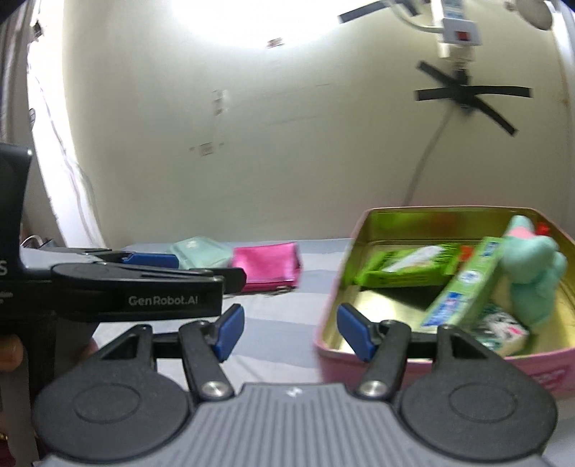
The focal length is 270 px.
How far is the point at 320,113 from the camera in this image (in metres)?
0.388

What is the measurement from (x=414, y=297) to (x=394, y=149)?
0.238 meters

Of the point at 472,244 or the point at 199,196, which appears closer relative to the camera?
the point at 472,244

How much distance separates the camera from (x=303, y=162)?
1.431 feet

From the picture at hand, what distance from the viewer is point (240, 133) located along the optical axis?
445mm

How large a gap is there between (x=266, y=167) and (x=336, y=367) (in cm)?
38.2

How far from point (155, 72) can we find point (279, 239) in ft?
1.516

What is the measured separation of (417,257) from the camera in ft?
0.936

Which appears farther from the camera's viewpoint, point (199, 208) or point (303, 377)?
point (199, 208)

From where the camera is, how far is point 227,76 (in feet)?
1.301

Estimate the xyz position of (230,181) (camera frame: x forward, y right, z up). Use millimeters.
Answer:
(498, -124, 139)

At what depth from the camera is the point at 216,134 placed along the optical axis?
1.507 ft

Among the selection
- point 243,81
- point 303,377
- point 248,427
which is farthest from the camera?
point 243,81

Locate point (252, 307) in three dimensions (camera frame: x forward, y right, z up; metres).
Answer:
(0.332, -0.053, -0.068)

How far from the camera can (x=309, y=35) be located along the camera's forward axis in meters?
0.324

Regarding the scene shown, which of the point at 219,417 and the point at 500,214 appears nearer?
the point at 219,417

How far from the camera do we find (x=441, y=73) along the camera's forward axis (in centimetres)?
29.2

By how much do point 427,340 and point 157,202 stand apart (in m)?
0.648

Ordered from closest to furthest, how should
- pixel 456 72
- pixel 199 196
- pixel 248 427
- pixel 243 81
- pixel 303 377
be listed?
pixel 248 427 < pixel 303 377 < pixel 456 72 < pixel 243 81 < pixel 199 196

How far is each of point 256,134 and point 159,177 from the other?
0.272 meters

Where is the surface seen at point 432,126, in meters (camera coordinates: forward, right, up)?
(0.341, 0.212, 0.196)

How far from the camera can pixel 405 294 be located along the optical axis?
0.284 metres

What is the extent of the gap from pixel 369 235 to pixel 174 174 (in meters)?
0.431
